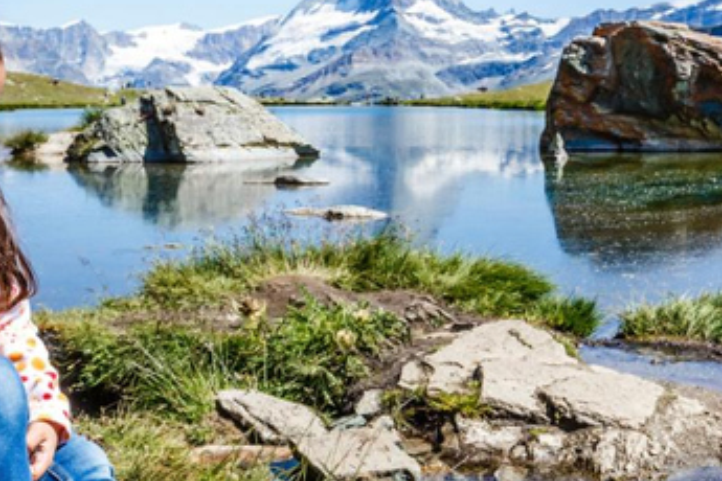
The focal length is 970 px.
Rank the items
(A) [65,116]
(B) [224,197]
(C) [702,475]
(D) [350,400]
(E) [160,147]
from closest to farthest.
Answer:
(C) [702,475] → (D) [350,400] → (B) [224,197] → (E) [160,147] → (A) [65,116]

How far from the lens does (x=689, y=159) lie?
128ft

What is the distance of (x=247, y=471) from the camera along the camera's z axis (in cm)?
503

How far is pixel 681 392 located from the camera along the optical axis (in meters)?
8.86

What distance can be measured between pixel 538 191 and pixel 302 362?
2008 centimetres

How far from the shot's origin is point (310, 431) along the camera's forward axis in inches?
292

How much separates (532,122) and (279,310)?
219 ft

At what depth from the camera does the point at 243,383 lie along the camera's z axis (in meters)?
8.70

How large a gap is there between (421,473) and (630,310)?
5942 millimetres

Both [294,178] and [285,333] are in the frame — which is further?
[294,178]

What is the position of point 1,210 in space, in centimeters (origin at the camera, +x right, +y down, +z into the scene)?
(-148, -12, 399)

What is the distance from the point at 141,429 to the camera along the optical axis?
6.00 meters

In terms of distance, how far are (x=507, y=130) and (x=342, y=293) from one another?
5370 centimetres

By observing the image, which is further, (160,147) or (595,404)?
(160,147)

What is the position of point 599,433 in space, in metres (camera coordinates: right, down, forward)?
(1.85, 1.50, 7.59)

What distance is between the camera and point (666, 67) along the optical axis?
42490 mm

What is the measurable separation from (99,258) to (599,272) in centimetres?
828

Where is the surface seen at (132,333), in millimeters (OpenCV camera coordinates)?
(-2145, 876, 9116)

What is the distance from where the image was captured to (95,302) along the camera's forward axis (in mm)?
12315

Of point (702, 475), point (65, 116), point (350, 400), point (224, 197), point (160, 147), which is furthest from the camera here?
point (65, 116)

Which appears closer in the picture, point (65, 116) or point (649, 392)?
point (649, 392)

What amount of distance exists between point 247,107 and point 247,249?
2644 cm

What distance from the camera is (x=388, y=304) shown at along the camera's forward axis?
35.7 ft
